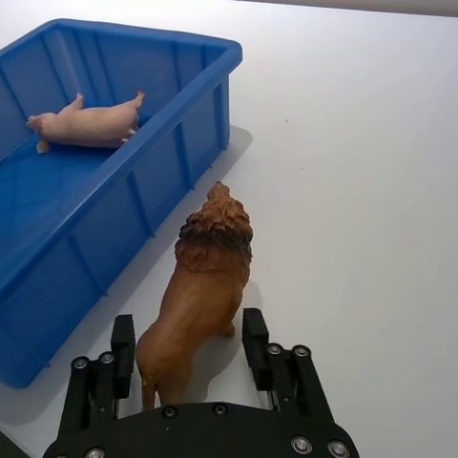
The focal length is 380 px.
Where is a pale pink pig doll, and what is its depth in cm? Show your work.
Location: (99, 126)
Edge pixels: (29, 125), (137, 117)
Apparent size = sqrt((137 - 29)^2 + (125 - 117)^2) = 108 px
Real size ≈ 8.7 cm
Distance = focal length * real size / apparent size = 380 * 8.7 / 108 = 30.6 cm
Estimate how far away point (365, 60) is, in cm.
34.3
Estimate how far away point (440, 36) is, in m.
0.350
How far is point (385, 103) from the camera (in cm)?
29.7
